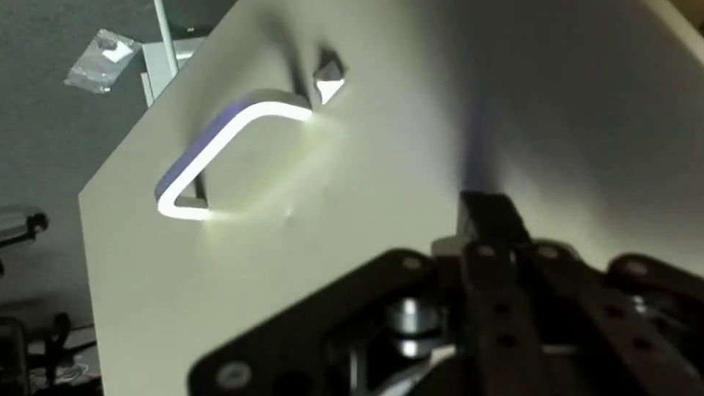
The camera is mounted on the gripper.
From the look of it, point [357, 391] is eleven centimetres from the camera.
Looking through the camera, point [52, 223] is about two hundred thirty-one centimetres away.
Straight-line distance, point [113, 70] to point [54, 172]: fifty-seven centimetres.
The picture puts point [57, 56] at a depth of one hundred sixty-five centimetres.
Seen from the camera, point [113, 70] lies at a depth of one hundred seventy-six centimetres.
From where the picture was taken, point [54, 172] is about two hundred seven centimetres away.
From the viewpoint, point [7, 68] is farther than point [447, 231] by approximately one hundred forty-three centimetres.
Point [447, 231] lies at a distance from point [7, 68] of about one hundred eighty-three centimetres.
